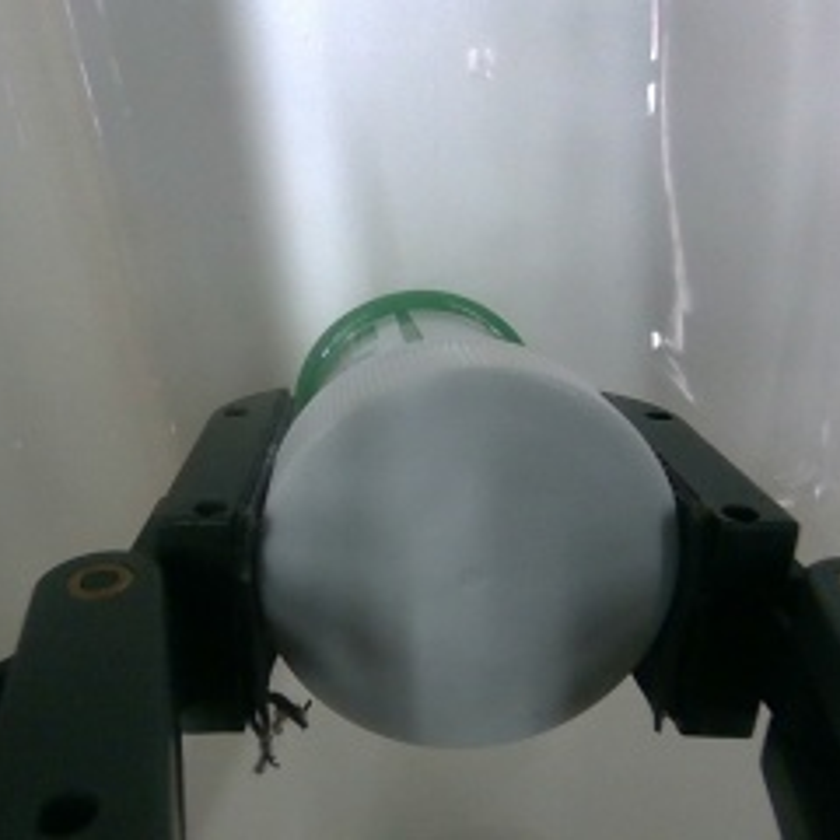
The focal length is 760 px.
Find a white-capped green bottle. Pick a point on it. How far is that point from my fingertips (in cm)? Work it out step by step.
Where the fingertips would meet: at (423, 463), depth: about 11.2 cm
White-capped green bottle: at (470, 558), depth: about 7.7 cm
Forward = object depth - fingertip depth = 7.7 - 11.2 = -3.5 cm
Right of the fingertips: about 0.2 cm
Down from the fingertips: about 0.8 cm
Total distance = sqrt(forward^2 + right^2 + down^2) = sqrt((-3.5)^2 + 0.2^2 + 0.8^2) = 3.6 cm
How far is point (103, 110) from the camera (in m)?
0.146
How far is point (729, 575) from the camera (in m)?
0.074
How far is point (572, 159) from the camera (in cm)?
15.1
